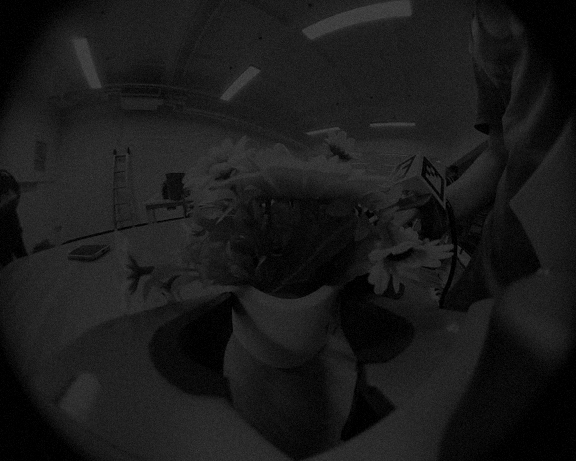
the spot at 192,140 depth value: 279 centimetres.
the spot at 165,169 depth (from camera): 252 centimetres.
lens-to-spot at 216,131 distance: 314 centimetres.
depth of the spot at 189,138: 271 centimetres.
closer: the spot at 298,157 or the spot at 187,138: The spot at 187,138.
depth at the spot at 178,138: 251 centimetres.
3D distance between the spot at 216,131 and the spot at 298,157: 371 centimetres.
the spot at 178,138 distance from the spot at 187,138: 24 centimetres.
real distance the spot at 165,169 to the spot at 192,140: 103 centimetres.
